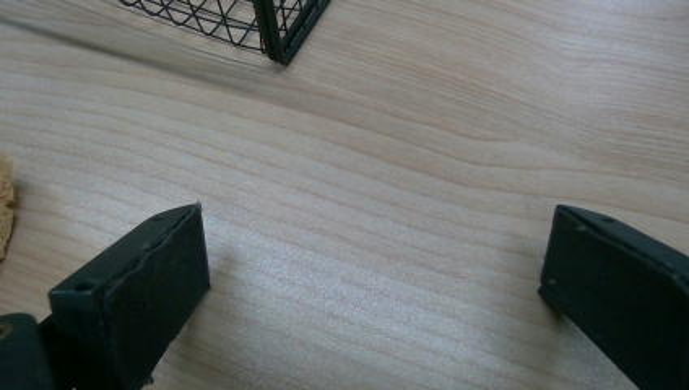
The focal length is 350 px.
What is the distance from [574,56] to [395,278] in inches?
4.52

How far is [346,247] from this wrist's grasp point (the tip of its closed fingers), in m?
0.016

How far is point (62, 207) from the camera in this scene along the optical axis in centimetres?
10.7

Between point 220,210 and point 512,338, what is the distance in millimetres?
88

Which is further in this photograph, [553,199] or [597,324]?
[553,199]

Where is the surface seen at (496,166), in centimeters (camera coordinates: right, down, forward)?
(4.9, -0.9, 11.3)

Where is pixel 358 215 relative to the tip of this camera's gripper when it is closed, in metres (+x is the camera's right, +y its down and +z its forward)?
(-0.005, 0.000, -0.007)

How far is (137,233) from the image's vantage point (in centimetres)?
6.9

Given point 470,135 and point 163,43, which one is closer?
point 470,135

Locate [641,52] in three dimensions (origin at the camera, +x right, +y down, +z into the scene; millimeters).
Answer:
(116, -55, 137)

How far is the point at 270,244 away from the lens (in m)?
0.101

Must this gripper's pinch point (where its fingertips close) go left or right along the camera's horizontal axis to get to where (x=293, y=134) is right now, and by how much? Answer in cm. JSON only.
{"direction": "left", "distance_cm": 2.6}

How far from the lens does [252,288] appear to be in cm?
9.6

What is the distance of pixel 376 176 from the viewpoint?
11.2cm

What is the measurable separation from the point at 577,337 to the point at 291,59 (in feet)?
0.417

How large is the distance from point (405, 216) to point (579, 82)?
0.088 m

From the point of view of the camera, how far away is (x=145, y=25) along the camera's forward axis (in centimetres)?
14.5

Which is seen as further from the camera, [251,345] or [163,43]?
[163,43]

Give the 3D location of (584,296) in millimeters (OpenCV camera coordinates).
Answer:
(49, 21, 72)

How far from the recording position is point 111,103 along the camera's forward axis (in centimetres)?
12.6

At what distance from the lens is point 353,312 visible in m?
0.093

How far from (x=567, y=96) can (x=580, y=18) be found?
46mm

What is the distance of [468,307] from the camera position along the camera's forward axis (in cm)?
9.3

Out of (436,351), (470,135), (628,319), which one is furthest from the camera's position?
(470,135)

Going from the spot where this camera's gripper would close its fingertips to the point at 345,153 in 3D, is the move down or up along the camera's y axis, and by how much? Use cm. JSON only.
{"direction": "up", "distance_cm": 2.0}

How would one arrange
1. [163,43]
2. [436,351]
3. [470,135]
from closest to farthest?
1. [436,351]
2. [470,135]
3. [163,43]

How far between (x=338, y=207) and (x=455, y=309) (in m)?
0.043
